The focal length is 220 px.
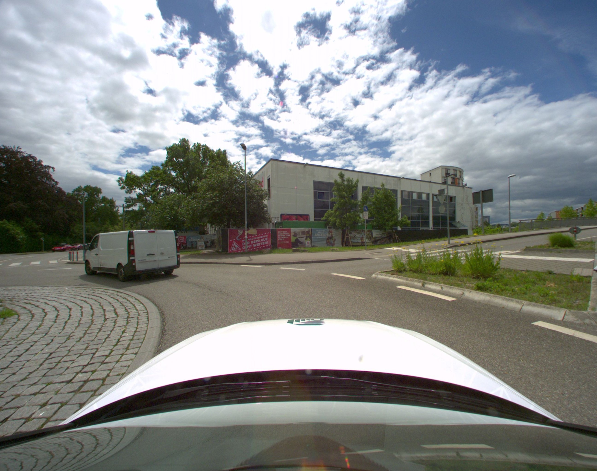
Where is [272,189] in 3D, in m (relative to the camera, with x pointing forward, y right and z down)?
(26.00, -3.57, -5.16)

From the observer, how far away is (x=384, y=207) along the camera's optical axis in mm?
26061

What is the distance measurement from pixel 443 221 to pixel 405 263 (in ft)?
131

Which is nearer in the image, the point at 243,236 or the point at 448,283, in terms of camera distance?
the point at 448,283

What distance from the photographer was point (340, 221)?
2186 cm

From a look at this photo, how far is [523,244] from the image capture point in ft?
45.7

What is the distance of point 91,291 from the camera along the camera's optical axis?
6.89 metres

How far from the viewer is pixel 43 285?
8201 mm

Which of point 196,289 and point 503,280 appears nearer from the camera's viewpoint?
point 503,280

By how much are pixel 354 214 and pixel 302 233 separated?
556 centimetres

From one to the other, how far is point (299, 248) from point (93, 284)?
11.8 m

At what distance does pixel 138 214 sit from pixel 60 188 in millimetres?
35410

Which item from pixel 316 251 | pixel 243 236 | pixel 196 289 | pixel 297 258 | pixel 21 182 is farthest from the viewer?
pixel 21 182

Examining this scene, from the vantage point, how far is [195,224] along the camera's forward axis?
1966 centimetres

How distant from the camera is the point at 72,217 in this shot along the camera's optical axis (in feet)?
181

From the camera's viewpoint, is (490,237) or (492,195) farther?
(492,195)

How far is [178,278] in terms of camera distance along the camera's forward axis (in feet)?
28.3

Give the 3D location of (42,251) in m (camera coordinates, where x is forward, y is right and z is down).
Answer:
(42.01, -48.83, 3.24)

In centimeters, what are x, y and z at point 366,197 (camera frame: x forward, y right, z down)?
(2163, 613, -349)

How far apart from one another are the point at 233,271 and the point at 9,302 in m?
6.17

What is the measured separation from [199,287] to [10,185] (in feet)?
225

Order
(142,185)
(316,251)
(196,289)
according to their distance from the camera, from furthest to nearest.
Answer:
1. (142,185)
2. (316,251)
3. (196,289)

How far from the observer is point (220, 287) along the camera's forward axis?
22.8 ft
